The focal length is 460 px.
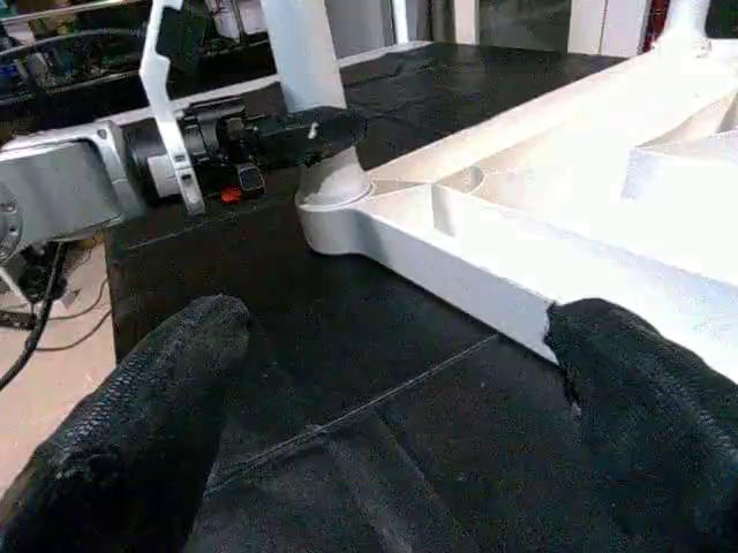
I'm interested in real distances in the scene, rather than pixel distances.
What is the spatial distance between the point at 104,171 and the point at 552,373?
0.887ft

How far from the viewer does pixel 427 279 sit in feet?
0.969

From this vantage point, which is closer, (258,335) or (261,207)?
(258,335)

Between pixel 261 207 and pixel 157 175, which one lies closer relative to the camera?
pixel 157 175

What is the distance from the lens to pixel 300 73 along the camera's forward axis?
0.304 metres

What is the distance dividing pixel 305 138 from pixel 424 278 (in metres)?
0.117

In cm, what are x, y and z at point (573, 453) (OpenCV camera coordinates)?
(8.7, 7.5, 19.1)

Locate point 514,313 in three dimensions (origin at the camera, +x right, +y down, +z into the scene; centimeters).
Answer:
(7.9, 2.1, 24.6)

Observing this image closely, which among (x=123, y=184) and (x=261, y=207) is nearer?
(x=123, y=184)

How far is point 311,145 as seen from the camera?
292 millimetres

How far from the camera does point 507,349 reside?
0.246m

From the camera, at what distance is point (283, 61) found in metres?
0.304

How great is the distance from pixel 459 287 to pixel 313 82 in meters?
0.168

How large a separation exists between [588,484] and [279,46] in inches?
11.87

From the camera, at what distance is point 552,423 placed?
0.205 meters

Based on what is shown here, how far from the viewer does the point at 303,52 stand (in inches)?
11.71

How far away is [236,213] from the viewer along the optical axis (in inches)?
17.60
